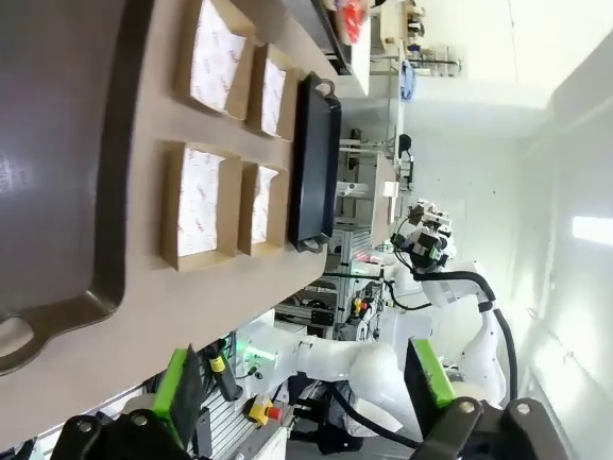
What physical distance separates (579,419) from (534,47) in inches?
159.11

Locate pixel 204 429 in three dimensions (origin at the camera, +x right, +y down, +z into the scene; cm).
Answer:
(-23.4, 46.0, 78.4)

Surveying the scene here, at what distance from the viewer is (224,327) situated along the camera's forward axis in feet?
1.877

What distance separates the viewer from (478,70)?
4.061 metres

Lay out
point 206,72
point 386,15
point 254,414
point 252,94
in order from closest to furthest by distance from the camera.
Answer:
1. point 206,72
2. point 252,94
3. point 254,414
4. point 386,15

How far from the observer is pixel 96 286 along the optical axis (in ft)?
1.025

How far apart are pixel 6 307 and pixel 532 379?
439.8 centimetres

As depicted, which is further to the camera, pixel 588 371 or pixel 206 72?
pixel 588 371

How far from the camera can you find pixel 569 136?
317.3 centimetres

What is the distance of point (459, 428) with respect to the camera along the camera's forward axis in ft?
0.271

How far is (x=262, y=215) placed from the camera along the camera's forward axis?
25.87 inches

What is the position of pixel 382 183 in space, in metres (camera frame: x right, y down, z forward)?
(0.500, -0.305, 2.474)

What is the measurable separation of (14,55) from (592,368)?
11.058 ft

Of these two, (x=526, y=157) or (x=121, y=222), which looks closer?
(x=121, y=222)

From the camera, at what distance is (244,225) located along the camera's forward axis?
57.4 centimetres

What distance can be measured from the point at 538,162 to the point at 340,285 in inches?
133.29

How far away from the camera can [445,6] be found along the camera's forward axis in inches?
161.02

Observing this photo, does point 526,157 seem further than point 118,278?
Yes

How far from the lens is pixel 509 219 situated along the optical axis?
459.5cm

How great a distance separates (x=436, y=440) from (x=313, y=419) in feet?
11.386

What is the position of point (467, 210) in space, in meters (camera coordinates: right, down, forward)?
(2.128, -0.248, 4.775)

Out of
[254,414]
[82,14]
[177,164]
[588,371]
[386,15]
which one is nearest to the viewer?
[82,14]

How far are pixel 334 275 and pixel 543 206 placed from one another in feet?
10.165
